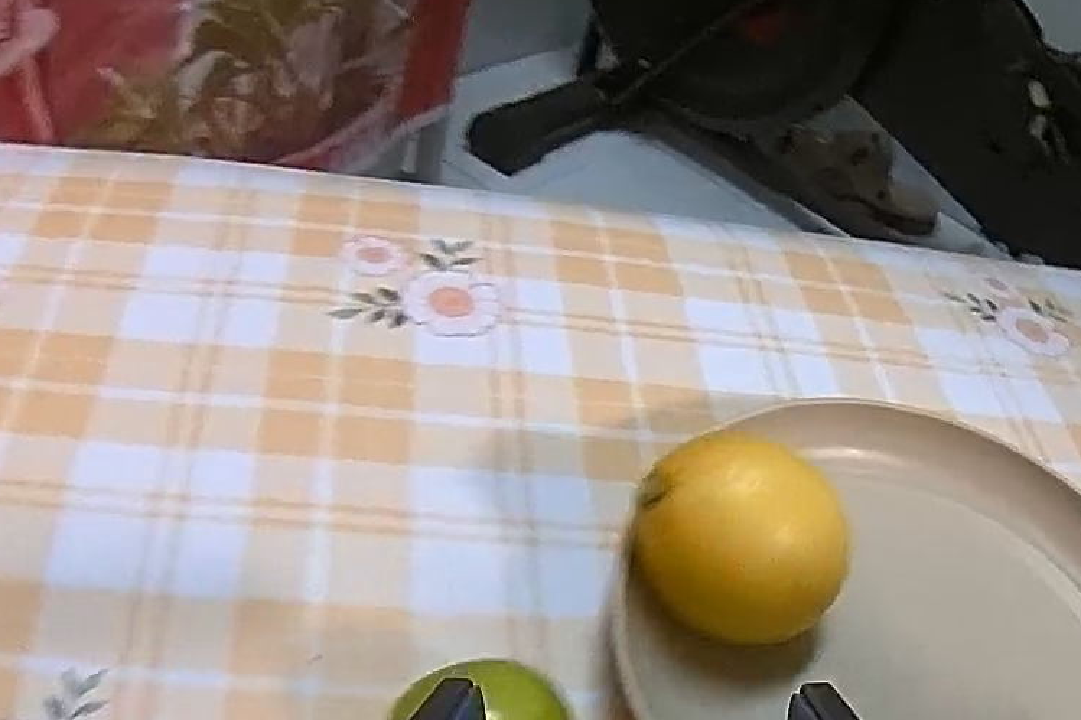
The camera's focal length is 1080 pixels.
Operator: To set a sponge in the same half of the image as the lemon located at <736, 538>, should the robot put it in the right or left half?
Robot: right
Operator: Suppose a robot must pull the beige plate located at <993, 616>, not push it, so it lines up with the image centre. Which side of the beige plate located at <993, 616> should the gripper hold, right or left?
Robot: left
Operator: If a hook dragged the lemon horizontally until it lined up with the picture's centre, would it move left or right?
Robot: left
Operator: If the left half of the photo were blacked out, could you still see the part of the beige plate located at <993, 616>?
Robot: yes
